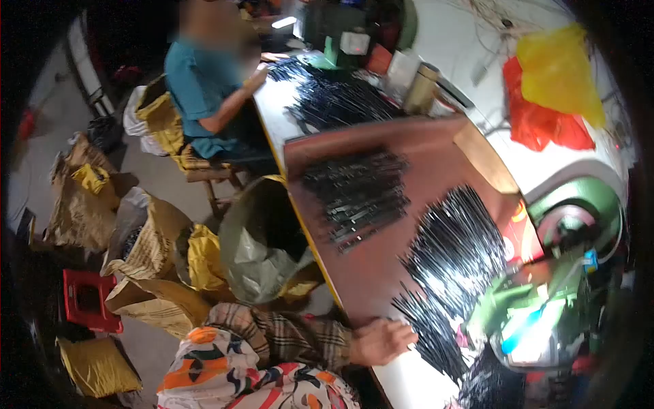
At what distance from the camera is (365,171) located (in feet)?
1.433

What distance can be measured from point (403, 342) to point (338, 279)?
0.171m

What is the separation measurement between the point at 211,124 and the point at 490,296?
0.948 m

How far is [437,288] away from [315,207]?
30.8 cm

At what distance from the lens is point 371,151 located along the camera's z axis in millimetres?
437

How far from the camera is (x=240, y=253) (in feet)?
1.645

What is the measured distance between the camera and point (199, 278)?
1.452 ft

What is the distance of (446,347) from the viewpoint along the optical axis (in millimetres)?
323

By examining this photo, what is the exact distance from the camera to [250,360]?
19.2 cm

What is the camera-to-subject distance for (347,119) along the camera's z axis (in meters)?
0.501

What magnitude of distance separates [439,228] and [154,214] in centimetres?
88.9

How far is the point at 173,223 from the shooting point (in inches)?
26.79

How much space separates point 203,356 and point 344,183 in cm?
37.6

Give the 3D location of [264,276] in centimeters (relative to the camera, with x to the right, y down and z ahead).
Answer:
(-15.6, 15.7, 51.8)

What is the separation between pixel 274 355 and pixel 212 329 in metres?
0.121

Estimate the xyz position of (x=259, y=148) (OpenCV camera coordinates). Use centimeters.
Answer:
(-25.3, -26.3, 75.6)

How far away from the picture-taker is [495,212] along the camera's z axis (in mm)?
521

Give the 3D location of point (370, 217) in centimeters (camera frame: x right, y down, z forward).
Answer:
(9.5, 0.2, 42.7)
